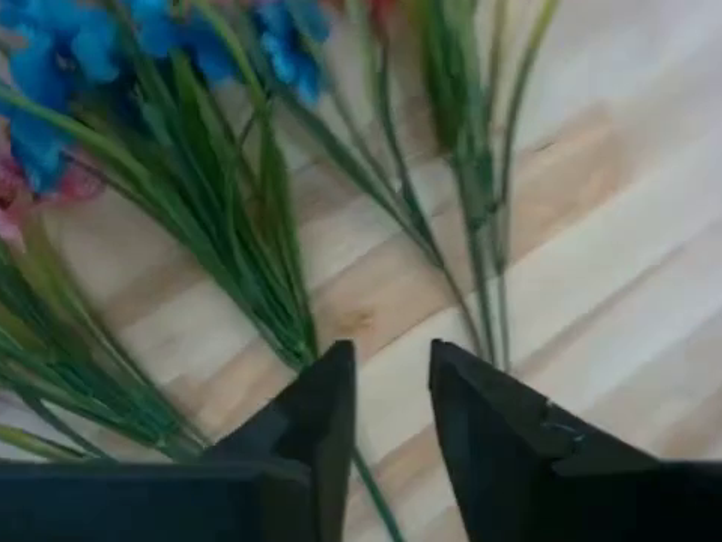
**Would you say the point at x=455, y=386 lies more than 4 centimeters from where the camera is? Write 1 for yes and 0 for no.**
1

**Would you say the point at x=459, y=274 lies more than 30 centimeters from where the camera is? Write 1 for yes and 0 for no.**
0

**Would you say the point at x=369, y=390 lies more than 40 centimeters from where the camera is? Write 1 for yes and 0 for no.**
0

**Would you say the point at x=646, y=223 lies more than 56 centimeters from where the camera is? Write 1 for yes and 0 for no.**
0

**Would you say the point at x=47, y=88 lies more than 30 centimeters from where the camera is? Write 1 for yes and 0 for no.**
0

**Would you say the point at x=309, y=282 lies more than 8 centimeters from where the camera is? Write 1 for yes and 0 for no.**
1

